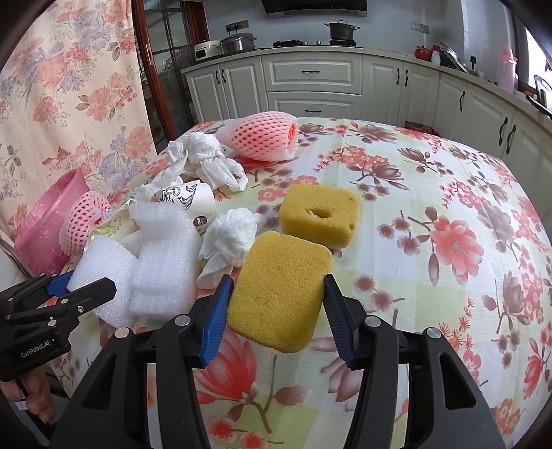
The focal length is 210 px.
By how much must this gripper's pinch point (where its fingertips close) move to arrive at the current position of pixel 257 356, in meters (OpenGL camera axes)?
(-0.015, -0.055, -0.004)

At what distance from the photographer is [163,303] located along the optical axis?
0.458 feet

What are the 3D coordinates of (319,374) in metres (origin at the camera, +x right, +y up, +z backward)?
(0.029, -0.100, -0.118)

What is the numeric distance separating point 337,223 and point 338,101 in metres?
1.564

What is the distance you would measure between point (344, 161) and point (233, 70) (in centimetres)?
166.8

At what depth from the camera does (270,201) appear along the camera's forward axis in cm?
23.9

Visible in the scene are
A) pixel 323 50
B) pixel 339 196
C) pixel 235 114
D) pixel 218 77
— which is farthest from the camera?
pixel 235 114

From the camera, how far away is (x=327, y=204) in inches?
7.08

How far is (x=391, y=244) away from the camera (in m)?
0.181

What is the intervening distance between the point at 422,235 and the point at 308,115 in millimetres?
1610

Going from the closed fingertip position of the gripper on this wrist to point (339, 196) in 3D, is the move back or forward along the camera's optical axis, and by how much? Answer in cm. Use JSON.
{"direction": "forward", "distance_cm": 5.7}

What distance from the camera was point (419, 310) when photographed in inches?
5.28

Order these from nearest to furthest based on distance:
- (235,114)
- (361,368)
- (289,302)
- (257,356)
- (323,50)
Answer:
(361,368), (289,302), (257,356), (323,50), (235,114)

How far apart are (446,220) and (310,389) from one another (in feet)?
0.732

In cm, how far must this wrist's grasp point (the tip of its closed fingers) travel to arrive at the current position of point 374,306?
8.0

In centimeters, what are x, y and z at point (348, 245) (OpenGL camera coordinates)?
(6.5, -1.6, -18.7)

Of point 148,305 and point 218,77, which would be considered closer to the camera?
point 148,305

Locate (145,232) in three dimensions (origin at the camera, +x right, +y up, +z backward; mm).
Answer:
(-117, -4, -163)

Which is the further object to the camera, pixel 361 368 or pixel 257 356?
pixel 257 356

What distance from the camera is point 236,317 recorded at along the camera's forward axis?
10.3 centimetres

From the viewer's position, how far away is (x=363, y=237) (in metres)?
0.190

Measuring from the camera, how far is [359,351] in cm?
6.3

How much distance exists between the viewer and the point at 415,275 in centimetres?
15.5

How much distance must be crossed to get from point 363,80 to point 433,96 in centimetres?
55.0

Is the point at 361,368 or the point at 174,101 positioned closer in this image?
the point at 361,368

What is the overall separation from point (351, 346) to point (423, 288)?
12.7 cm

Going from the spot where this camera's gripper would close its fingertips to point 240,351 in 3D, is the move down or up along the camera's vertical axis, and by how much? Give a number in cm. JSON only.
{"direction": "down", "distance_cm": 5.4}
